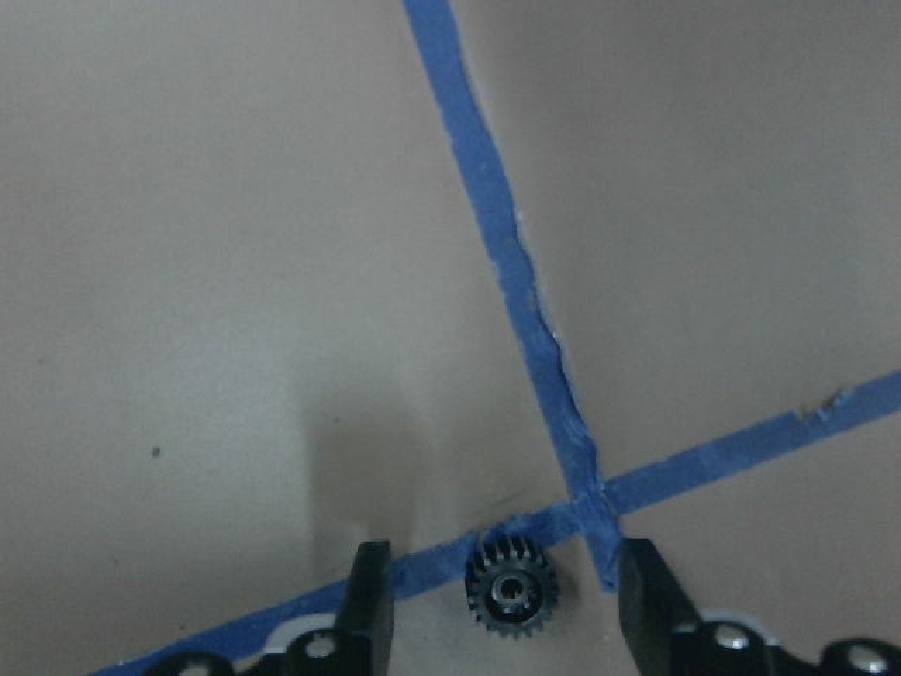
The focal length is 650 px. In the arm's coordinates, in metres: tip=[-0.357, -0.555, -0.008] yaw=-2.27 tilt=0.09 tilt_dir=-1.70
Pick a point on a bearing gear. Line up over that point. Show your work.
Bearing gear: pixel (511, 578)
Where the gripper would land: (504, 574)
Error right in the image: about 0.001 m
Error up in the image: about 0.001 m
Image right, in the arm's axes = (cos(yaw), sin(yaw)) = (cos(-2.27), sin(-2.27)) = (-0.644, -0.765)
Image up, in the arm's axes = (-sin(yaw), cos(yaw)) = (0.765, -0.644)
Move = error right * image right + error up * image up = 0.001 * (-0.644, -0.765) + 0.001 * (0.765, -0.644) = (0.000, -0.001) m
Goal = tip + move = (-0.357, -0.555) + (0.000, -0.001) = (-0.357, -0.556) m
Length of the move = sqrt(0.000^2 + (-0.001)^2) = 0.001 m
Lined up already (within 0.02 m)? 0.001 < 0.02, so yes
